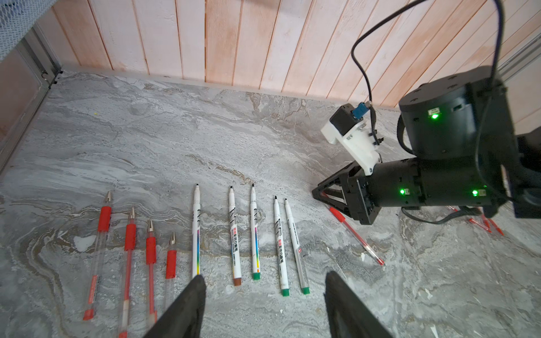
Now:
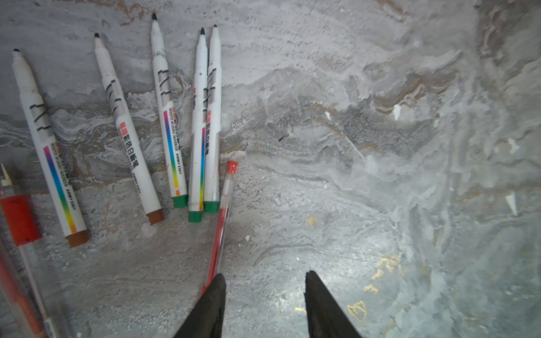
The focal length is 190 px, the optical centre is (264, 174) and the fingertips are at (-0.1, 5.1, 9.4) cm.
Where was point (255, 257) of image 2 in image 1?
[284, 325]
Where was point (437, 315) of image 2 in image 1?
out of view
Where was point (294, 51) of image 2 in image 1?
[313, 214]
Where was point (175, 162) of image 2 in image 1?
[257, 254]
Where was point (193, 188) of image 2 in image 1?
[260, 270]
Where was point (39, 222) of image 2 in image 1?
[176, 268]
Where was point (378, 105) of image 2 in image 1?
[353, 250]
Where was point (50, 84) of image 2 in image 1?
[203, 201]
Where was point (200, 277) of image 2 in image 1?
[251, 330]
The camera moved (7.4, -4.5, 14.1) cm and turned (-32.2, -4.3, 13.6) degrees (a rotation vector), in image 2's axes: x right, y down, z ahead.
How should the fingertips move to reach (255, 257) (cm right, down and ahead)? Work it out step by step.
Match in image 1: (284, 325)
Lens distortion: small, but non-square pixels can throw off triangulation
Depth by eye ≈ 14.3 cm
Right of the camera ≈ -0.7 cm
Down from the camera ≈ 5.8 cm
Offset = (right, down, depth) - fingertips = (-0.7, 5.8, 14.3) - (-0.1, 5.1, 9.4) = (-0.6, 0.7, 4.9) cm
Is that point where the fingertips would close? no
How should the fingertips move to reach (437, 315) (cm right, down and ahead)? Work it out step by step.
Match in image 1: out of view, so can't triangulate
Depth by eye ≈ 15.6 cm
Right of the camera ≈ 14.3 cm
Down from the camera ≈ 10.9 cm
Offset = (right, down, depth) - fingertips = (14.3, 10.9, 15.6) - (-0.1, 5.1, 9.4) = (14.4, 5.8, 6.2) cm
Is that point where the fingertips would close? no
